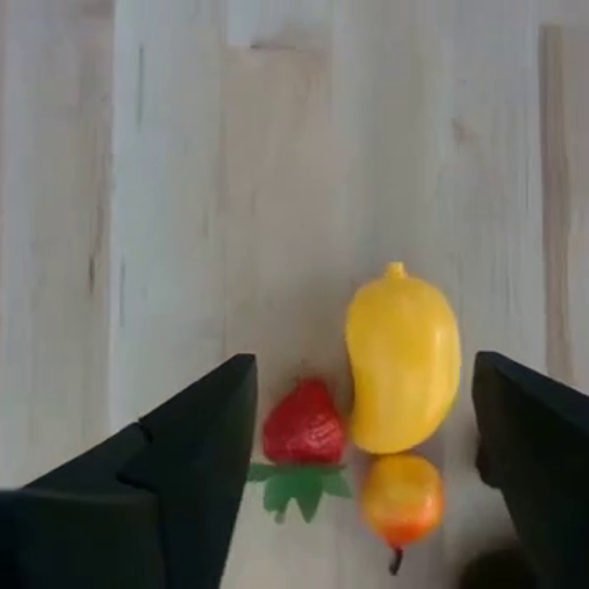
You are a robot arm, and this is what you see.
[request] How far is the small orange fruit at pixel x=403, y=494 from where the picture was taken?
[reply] 194 mm
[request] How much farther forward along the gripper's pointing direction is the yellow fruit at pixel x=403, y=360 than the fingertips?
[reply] 68 mm
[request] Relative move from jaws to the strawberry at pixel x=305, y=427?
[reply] 18 mm to the left, 57 mm down and 67 mm forward
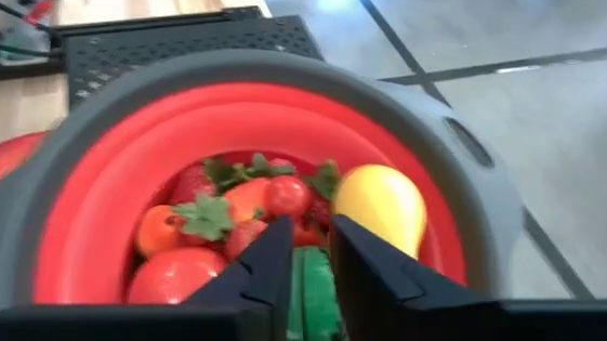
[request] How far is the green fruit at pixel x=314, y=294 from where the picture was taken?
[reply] 143 mm
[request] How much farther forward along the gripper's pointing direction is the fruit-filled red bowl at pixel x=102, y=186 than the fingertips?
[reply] 60 mm
